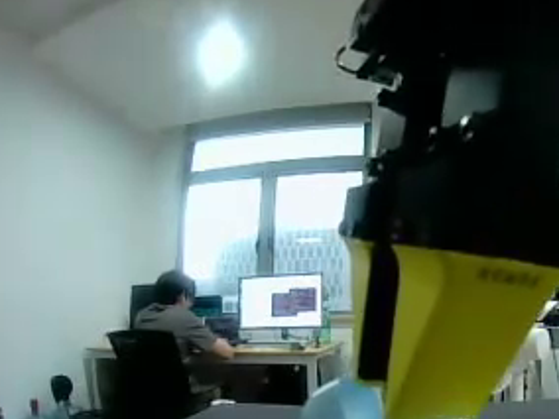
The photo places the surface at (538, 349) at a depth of 3.0 feet.
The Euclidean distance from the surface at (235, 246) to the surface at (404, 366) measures 10.5 feet.
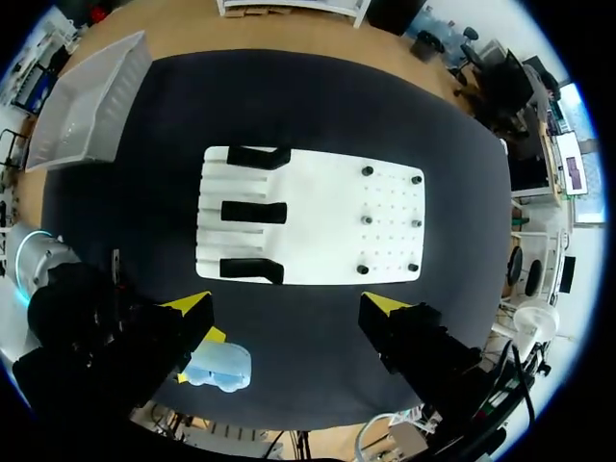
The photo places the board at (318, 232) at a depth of 0.8 feet.
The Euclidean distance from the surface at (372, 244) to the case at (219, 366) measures 0.7 feet.
